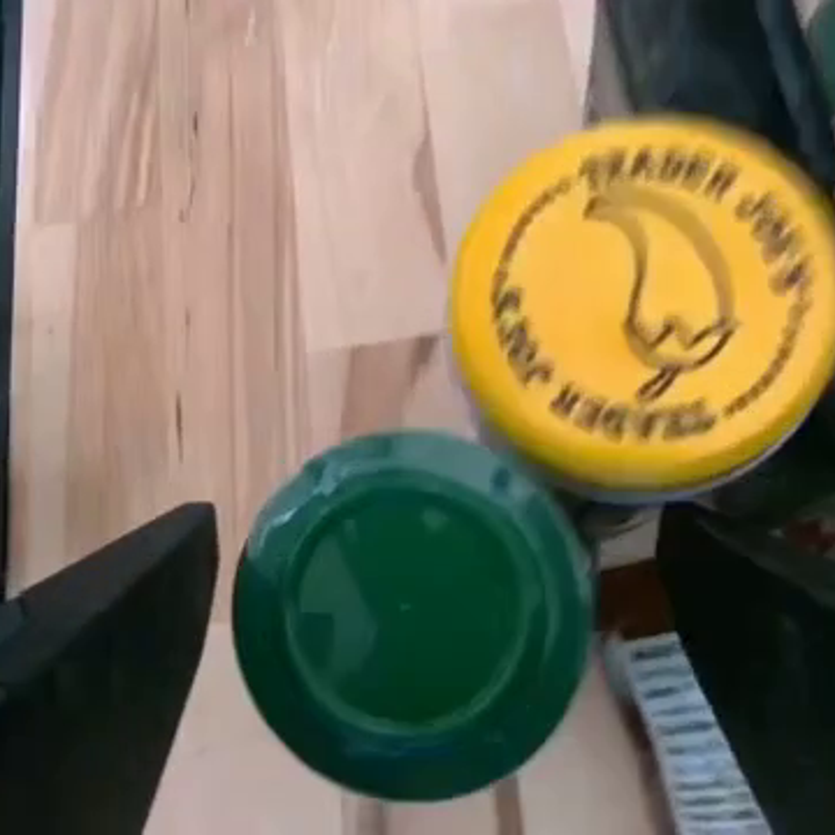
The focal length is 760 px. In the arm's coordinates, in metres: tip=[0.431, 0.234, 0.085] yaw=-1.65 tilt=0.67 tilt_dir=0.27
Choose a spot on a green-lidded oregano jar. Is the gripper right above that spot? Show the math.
Green-lidded oregano jar: pixel (414, 615)
Going straight down, the gripper lands at: (448, 542)
Error right in the image: about -0.001 m
Error up in the image: about -0.010 m
Image right, in the arm's axes = (cos(yaw), sin(yaw)) = (cos(-1.65), sin(-1.65)) = (-0.079, -0.997)
Image up, in the arm's axes = (-sin(yaw), cos(yaw)) = (0.997, -0.079)
Move = error right * image right + error up * image up = -0.001 * (-0.079, -0.997) + (-0.010) * (0.997, -0.079) = (-0.010, 0.002) m
New position = tip + move = (0.431, 0.234) + (-0.010, 0.002) = (0.421, 0.236) m
Distance to move = sqrt((-0.010)^2 + 0.002^2) = 0.010 m
Lined up (within 0.02 m)? 0.010 < 0.02, so yes
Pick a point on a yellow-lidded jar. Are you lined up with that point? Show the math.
Yellow-lidded jar: pixel (643, 302)
Going straight down, the gripper lands at: (448, 542)
Error right in the image: about 0.028 m
Error up in the image: about 0.027 m
Image right, in the arm's axes = (cos(yaw), sin(yaw)) = (cos(-1.65), sin(-1.65)) = (-0.079, -0.997)
Image up, in the arm's axes = (-sin(yaw), cos(yaw)) = (0.997, -0.079)
Move = error right * image right + error up * image up = 0.028 * (-0.079, -0.997) + 0.027 * (0.997, -0.079) = (0.025, -0.030) m
New position = tip + move = (0.431, 0.234) + (0.025, -0.030) = (0.456, 0.204) m
Distance to move = sqrt(0.025^2 + (-0.030)^2) = 0.039 m
Lined up (within 0.02 m)? 0.039 >= 0.02, so no
